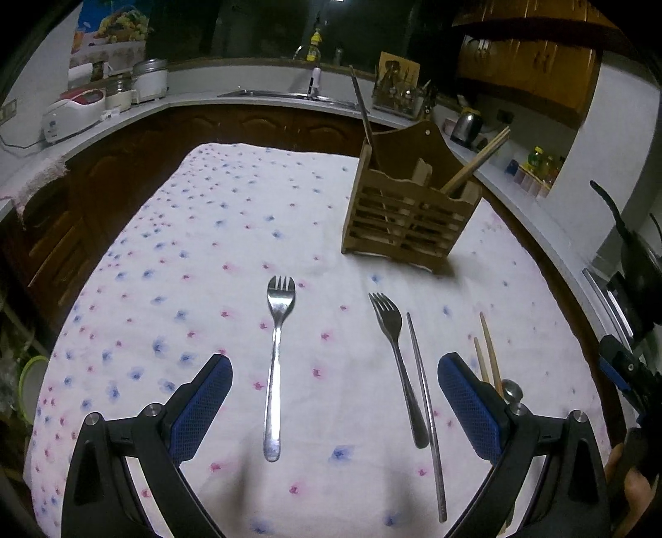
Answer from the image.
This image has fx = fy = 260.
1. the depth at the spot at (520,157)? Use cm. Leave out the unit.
118.9
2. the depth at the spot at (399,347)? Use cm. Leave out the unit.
28.1
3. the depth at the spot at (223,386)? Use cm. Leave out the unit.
9.4
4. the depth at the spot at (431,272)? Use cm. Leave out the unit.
38.9
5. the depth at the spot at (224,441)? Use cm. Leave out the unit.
17.2
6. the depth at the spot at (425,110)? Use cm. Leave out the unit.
149.0
